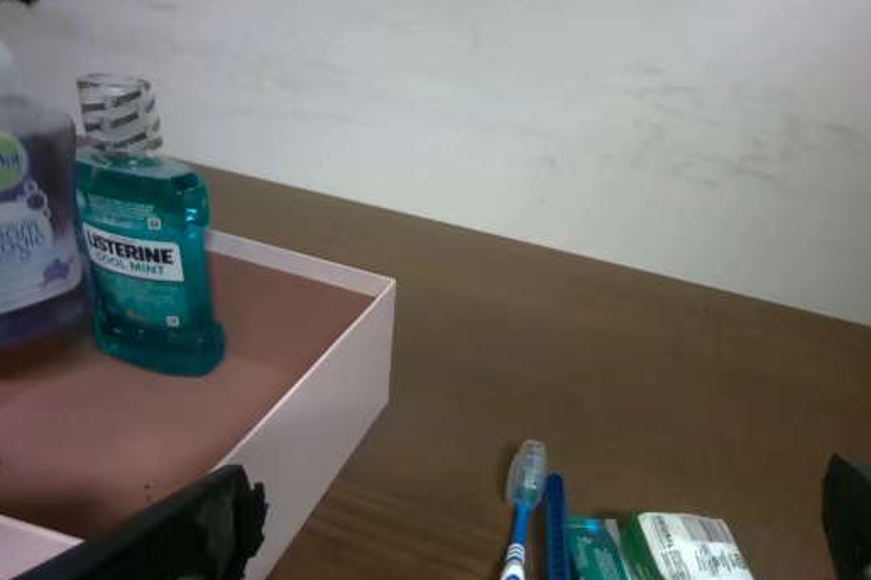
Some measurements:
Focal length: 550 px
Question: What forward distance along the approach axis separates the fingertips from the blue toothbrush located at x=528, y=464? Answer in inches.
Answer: 6.7 in ahead.

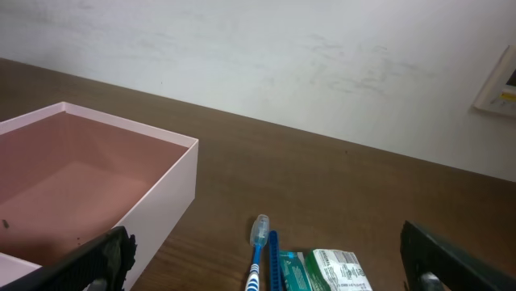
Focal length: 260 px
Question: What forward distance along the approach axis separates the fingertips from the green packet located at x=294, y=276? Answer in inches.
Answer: 4.6 in ahead.

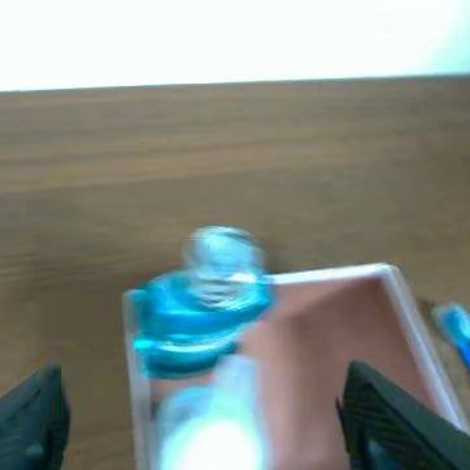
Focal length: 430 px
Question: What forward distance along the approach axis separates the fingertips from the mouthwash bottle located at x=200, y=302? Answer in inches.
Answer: 4.5 in ahead.

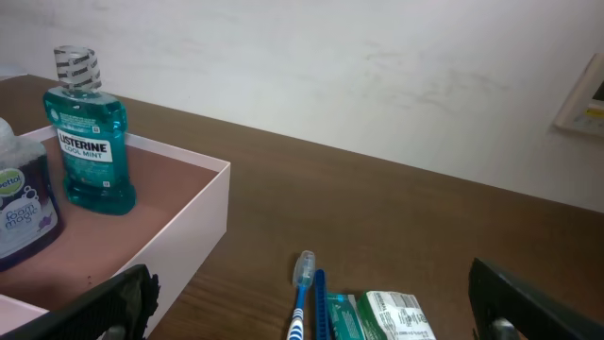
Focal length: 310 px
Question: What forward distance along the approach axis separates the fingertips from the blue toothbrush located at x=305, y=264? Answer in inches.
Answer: 6.7 in ahead.

